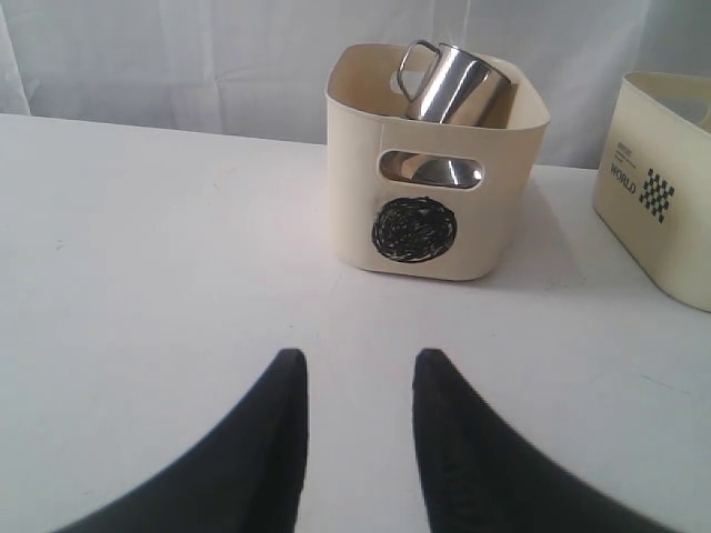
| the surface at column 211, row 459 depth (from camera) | 3 in. |
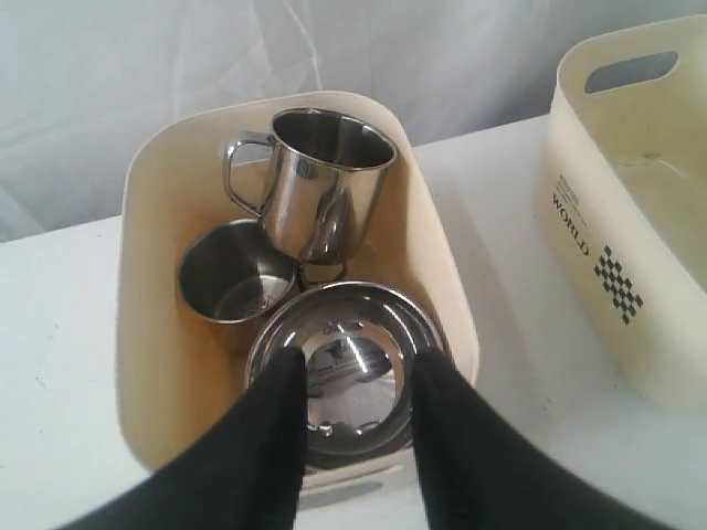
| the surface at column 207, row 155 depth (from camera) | 16 in. |
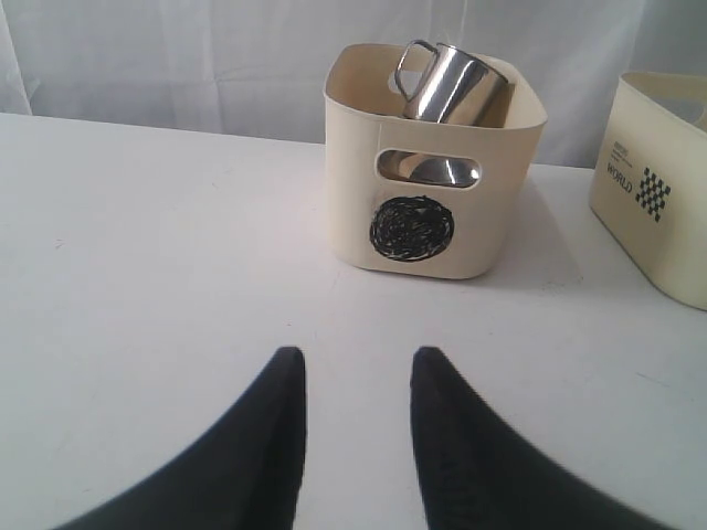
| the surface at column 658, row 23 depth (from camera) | 27 in. |
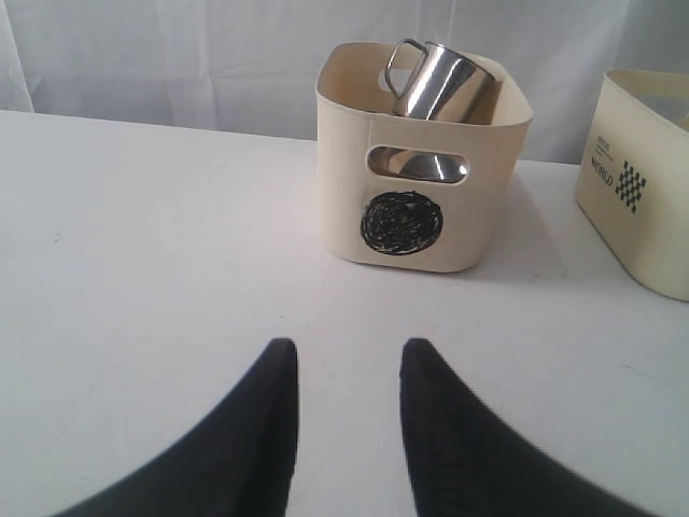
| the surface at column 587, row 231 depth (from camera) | 22 in. |
